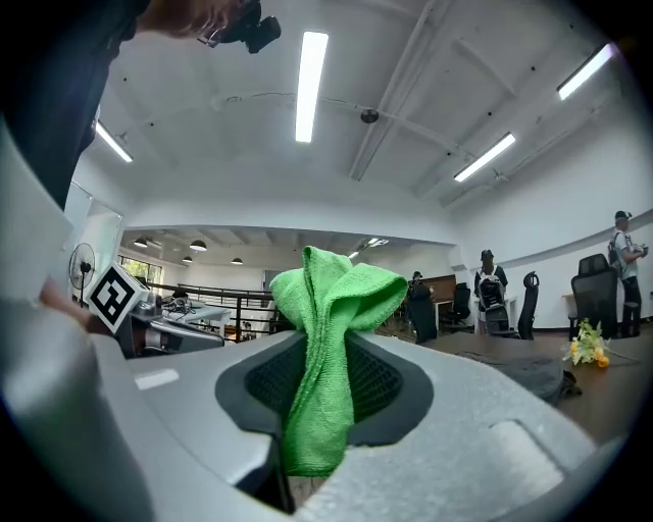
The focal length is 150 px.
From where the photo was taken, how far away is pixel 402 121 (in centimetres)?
164.7

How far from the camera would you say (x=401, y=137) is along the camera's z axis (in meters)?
2.01

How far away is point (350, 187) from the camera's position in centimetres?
292.0

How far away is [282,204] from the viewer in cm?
260.5

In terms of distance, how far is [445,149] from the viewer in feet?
6.59

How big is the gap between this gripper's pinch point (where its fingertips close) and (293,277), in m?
0.04

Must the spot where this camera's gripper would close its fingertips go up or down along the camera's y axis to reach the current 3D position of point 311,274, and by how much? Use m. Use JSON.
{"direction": "up", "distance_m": 0.040}

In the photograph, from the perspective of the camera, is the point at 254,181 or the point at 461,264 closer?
the point at 254,181

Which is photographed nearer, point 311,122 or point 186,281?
point 311,122

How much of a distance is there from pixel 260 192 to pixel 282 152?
2.816 ft

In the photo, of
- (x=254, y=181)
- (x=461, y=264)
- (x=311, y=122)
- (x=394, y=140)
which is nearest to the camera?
(x=311, y=122)

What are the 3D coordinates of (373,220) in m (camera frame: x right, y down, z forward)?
(0.902, -0.668, 2.853)

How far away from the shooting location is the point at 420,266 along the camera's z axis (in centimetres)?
455.4

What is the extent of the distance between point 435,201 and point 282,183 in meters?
3.63

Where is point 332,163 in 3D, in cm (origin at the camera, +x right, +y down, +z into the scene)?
(10.3, -180.5, 276.9)

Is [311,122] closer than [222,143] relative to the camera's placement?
Yes

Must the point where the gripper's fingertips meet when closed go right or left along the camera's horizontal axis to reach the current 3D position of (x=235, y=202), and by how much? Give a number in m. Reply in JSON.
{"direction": "left", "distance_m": 1.647}

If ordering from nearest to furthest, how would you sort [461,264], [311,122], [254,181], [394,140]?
[311,122]
[394,140]
[254,181]
[461,264]

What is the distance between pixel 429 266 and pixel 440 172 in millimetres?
2781

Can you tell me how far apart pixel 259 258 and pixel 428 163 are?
5644 mm

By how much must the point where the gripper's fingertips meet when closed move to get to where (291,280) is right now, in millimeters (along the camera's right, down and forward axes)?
(-19, -34, 6)

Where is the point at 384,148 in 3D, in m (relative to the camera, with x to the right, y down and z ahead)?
(0.941, -1.765, 2.156)

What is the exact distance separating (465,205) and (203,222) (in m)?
5.68

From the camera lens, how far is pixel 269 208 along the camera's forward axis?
255.3cm

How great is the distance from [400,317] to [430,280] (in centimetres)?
184.2

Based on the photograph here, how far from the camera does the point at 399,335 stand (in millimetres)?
3176

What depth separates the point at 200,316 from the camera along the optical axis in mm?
1302
